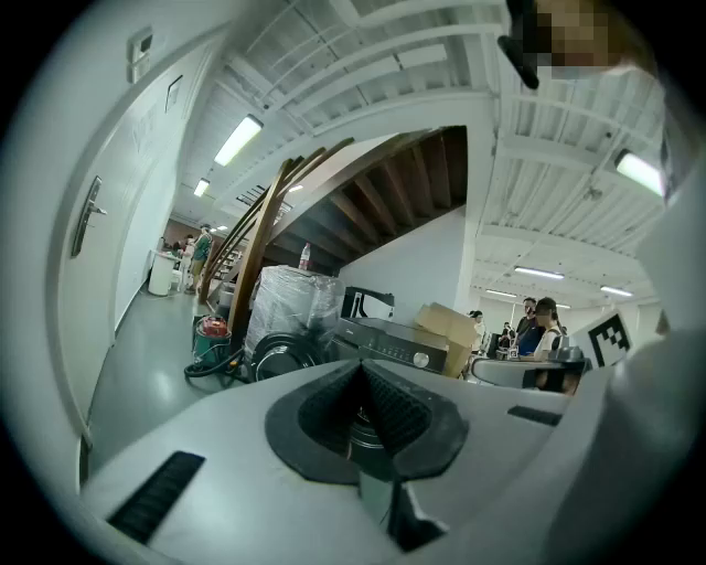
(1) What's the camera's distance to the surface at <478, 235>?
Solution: 224.5 centimetres
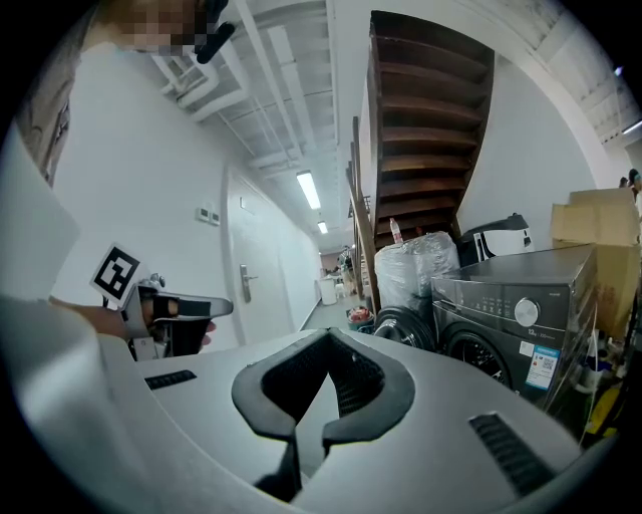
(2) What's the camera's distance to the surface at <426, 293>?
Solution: 89.9 centimetres
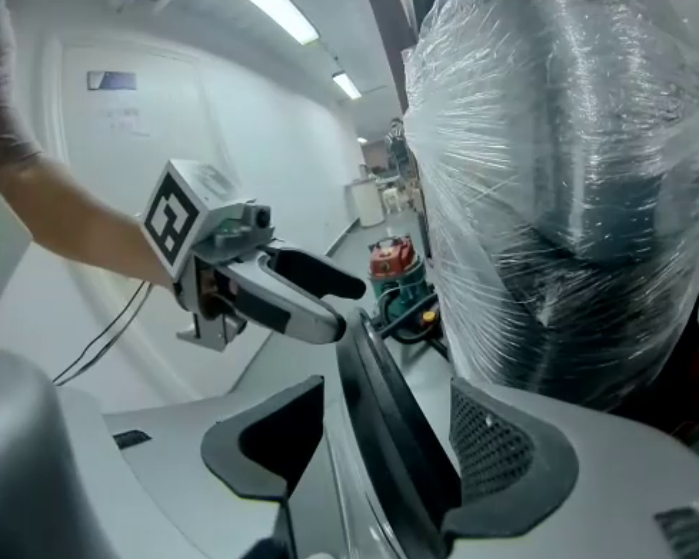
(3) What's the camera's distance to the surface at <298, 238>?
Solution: 206.3 centimetres
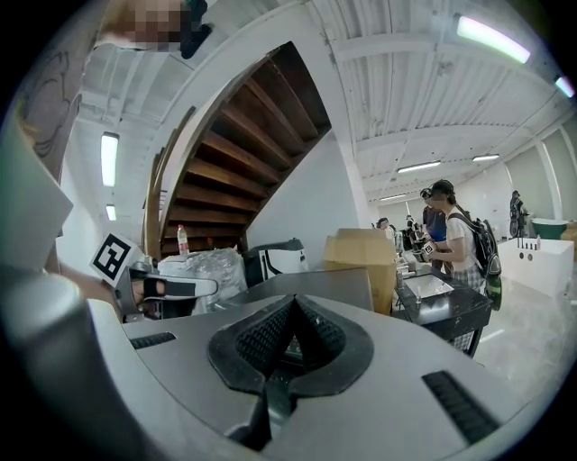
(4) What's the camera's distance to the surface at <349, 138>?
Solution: 162.8 centimetres
